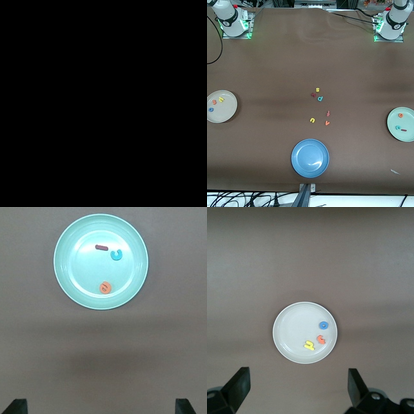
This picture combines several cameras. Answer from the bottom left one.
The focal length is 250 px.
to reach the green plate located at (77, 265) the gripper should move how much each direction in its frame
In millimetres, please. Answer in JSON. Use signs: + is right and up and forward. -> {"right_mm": -78, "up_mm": 123, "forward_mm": 387}
